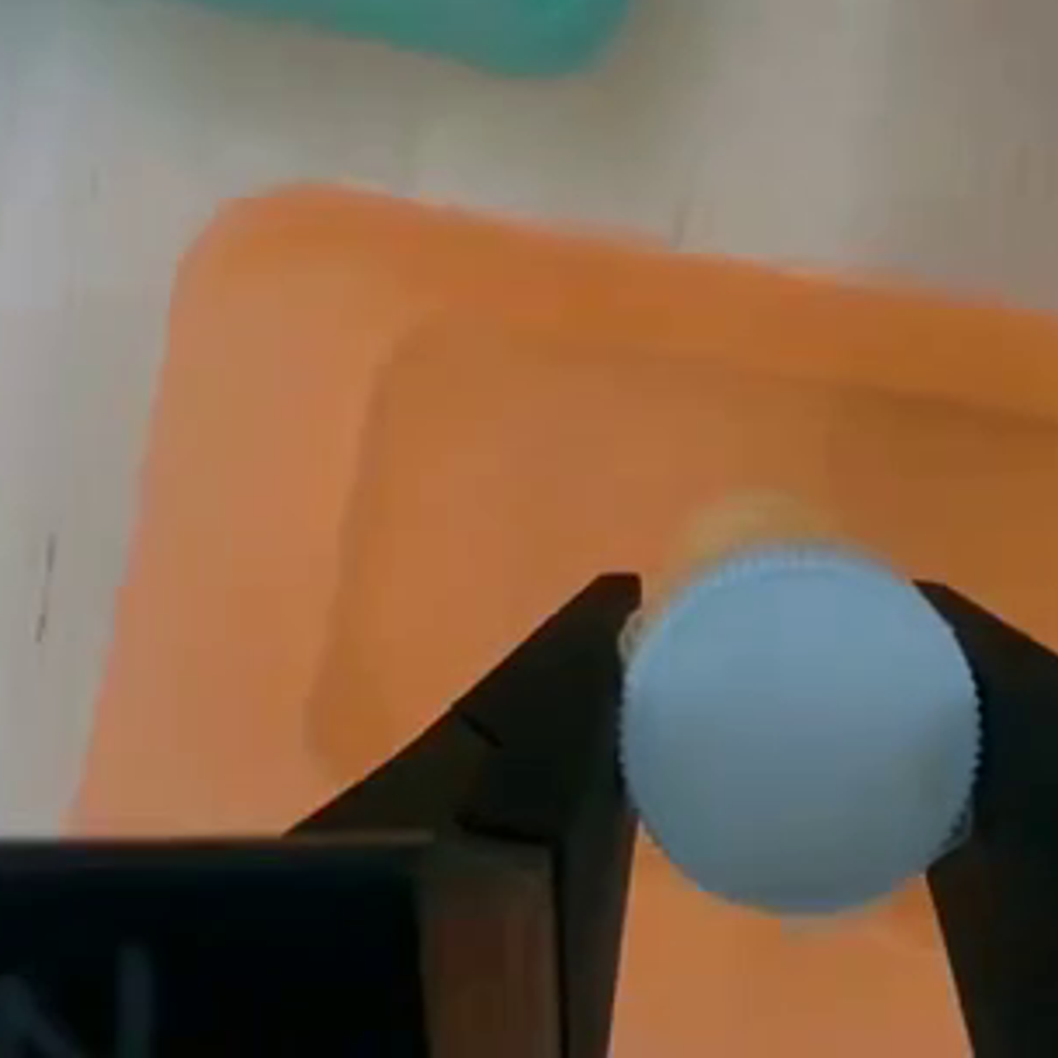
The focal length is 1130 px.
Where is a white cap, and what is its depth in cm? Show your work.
Position in the image: (799, 730)
Endpoints: (685, 876), (903, 581)
Apparent span = √((903 − 685)² + (876 − 581)²) = 367 px
Physical span ≈ 2.5 cm
Distance from the camera = focal length × physical span / apparent span = 1130 × 2.5 / 367 = 7.7 cm
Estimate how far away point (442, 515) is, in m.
0.240
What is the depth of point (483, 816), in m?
0.063
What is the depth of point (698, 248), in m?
0.237
